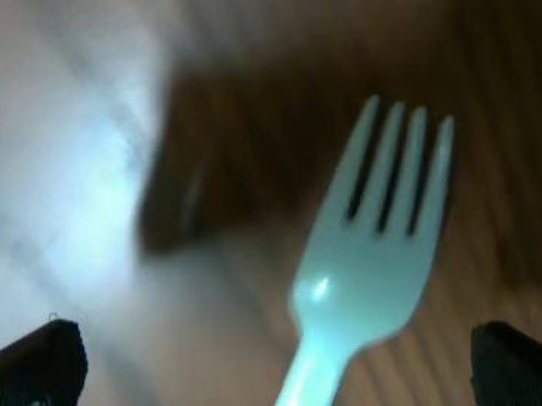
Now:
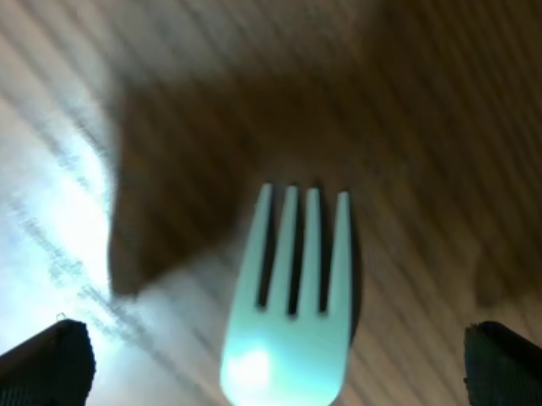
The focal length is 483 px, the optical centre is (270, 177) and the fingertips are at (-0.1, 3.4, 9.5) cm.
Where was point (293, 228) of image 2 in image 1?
[394, 145]
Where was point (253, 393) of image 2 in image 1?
[320, 310]
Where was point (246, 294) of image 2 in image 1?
[335, 208]
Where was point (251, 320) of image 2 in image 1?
[334, 236]
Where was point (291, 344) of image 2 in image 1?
[370, 265]
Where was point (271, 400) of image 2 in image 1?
[336, 318]
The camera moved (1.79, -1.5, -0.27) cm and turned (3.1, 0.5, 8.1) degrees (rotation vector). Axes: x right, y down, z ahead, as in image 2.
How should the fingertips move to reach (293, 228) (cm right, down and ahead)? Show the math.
Match in image 1: (394, 145)
Lens distortion: small
Without the rotation = (394, 145) rotated by (-3.1, -0.5, -8.1) degrees = (385, 154)
Shift in x = 385 − 293 = 92 px
Pixels from centre = 385 − 270 = 115 px
Depth = (focal length × move right − pixels from centre × move ahead) ÷ shift = (483 × 1.79 − 115 × (-0.27)) ÷ 92 = (864.57 − (-31.05)) ÷ 92 = 895.62 ÷ 92 = 9.7 cm
Right of the camera = (x − centre x) × depth ÷ focal length = (293 − 270) × 9.7 ÷ 483 = 0.5 cm
Down from the camera = (y − centre y) × depth ÷ focal length = (228 − 177) × 9.7 ÷ 483 = 1.0 cm
Offset = (right, down, depth) − fingertips = (0.5, 1.0, 9.7) − (-0.1, 3.4, 9.5) = (0.6, -2.4, 0.2) cm
Between the fingers? no
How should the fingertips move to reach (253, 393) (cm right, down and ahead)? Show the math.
Match in image 1: (320, 310)
Lens distortion: small
Without the rotation = (320, 310) rotated by (-3.1, -0.5, -8.1) degrees = (337, 330)
Shift in x = 337 − 253 = 84 px
Pixels from centre = 337 − 270 = 67 px
Depth = (focal length × move right − pixels from centre × move ahead) ÷ shift = (483 × 1.79 − 67 × (-0.27)) ÷ 84 = (864.57 − (-18.09)) ÷ 84 = 882.66 ÷ 84 = 10.5 cm
Right of the camera = (x − centre x) × depth ÷ focal length = (253 − 270) × 10.5 ÷ 483 = -0.4 cm
Down from the camera = (y − centre y) × depth ÷ focal length = (393 − 177) × 10.5 ÷ 483 = 4.7 cm
Offset = (right, down, depth) − fingertips = (-0.4, 4.7, 10.5) − (-0.1, 3.4, 9.5) = (-0.3, 1.3, 1.0) cm
Between the fingers? maybe
